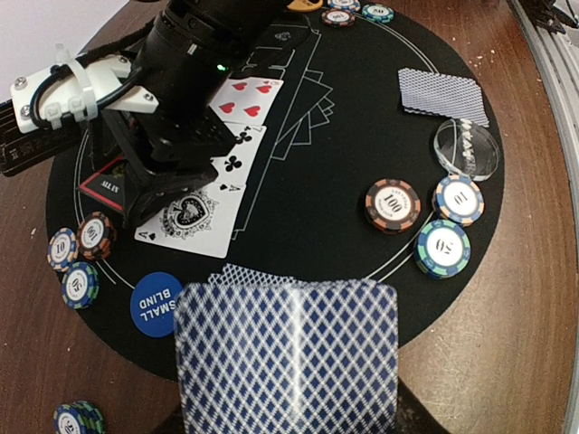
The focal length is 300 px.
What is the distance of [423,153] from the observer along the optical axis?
0.23 meters

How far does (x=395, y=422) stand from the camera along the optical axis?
0.212 ft

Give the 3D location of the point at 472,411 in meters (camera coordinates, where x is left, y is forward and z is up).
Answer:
(-0.120, 0.158, -0.127)

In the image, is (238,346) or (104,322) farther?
(104,322)

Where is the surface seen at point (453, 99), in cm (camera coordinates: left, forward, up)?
(-14.9, 24.8, 12.1)

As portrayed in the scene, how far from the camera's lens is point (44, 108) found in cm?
9.6

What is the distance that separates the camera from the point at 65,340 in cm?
20.0

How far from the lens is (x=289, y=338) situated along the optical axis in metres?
0.07

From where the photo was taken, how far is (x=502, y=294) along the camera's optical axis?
0.19 meters

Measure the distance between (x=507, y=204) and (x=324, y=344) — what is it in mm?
226

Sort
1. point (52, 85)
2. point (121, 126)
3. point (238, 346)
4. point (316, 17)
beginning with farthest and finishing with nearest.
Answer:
point (316, 17)
point (121, 126)
point (52, 85)
point (238, 346)

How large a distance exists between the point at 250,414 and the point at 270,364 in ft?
0.04

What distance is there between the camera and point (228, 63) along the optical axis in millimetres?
146

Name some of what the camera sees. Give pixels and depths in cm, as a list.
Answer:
- card deck (285, 357): 6.4 cm

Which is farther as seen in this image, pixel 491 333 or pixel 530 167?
pixel 530 167

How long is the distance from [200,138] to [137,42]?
79mm

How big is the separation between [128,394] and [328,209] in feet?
0.69

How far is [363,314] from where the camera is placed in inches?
2.66
